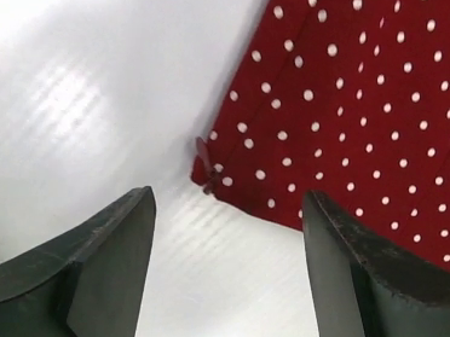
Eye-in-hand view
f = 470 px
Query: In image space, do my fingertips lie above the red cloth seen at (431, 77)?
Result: no
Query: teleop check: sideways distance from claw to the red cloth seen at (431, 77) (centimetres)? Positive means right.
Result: 8.2
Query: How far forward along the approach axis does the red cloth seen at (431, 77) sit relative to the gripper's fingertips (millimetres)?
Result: 60
